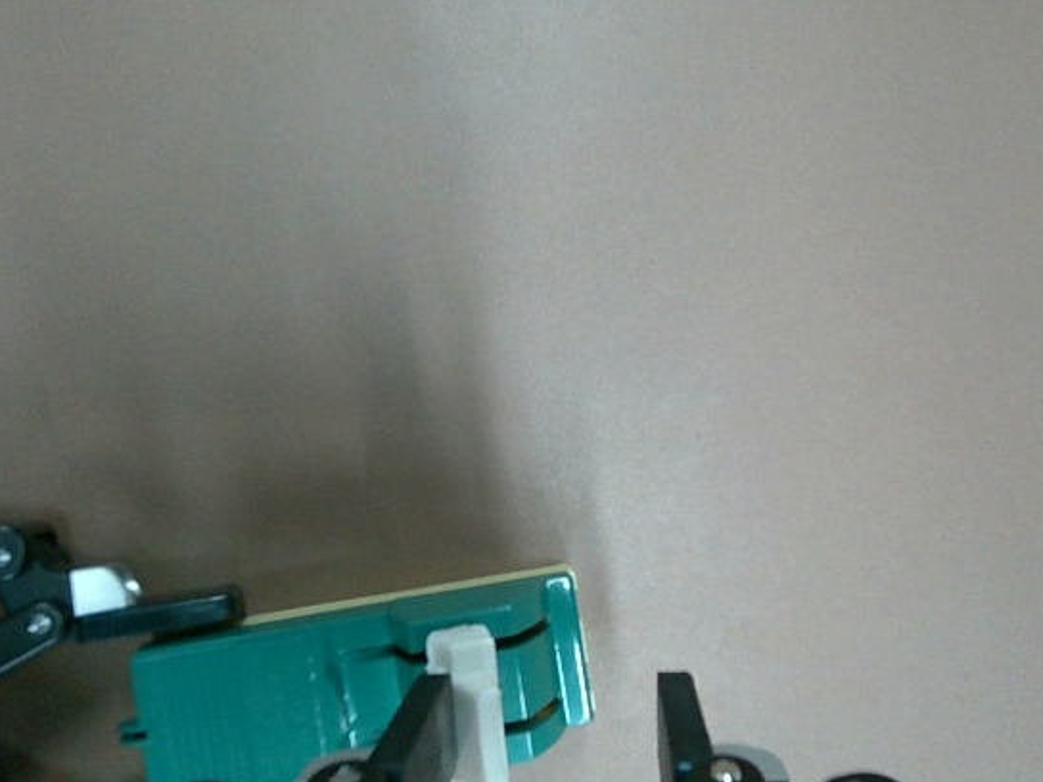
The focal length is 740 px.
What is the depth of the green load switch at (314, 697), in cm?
19.7
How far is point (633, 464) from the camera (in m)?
0.241
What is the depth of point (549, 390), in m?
0.238
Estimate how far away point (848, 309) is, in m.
0.253
